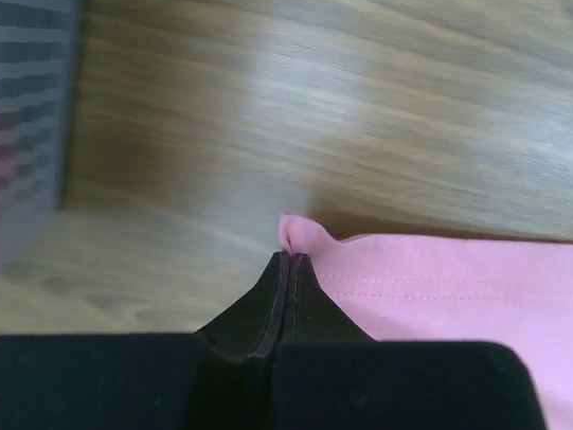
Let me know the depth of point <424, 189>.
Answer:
6.2 inches.
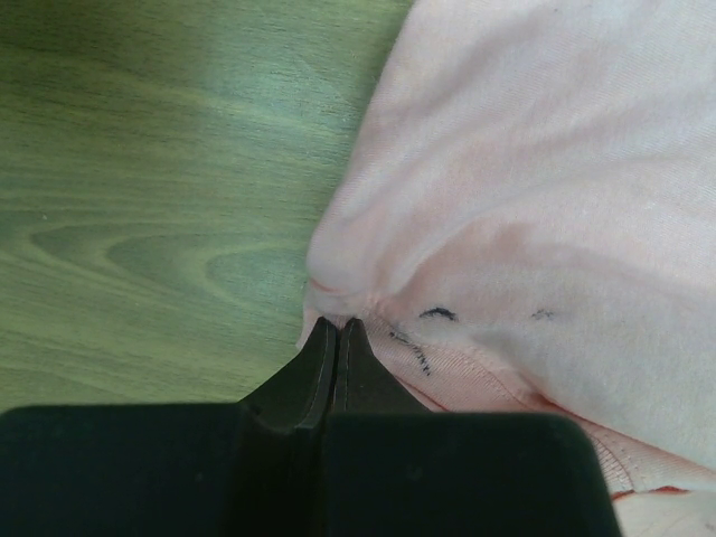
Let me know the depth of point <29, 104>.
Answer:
5.4 inches.
